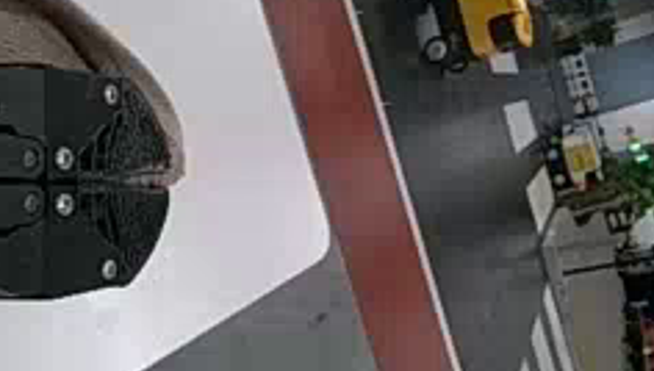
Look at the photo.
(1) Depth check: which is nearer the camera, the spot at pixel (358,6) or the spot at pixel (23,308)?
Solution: spot at pixel (23,308)
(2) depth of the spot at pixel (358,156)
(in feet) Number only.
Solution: 9.4
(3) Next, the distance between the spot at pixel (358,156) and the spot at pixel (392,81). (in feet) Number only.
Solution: 2.8
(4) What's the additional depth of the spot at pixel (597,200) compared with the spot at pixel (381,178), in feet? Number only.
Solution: 16.9
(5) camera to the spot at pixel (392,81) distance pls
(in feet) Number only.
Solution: 11.6
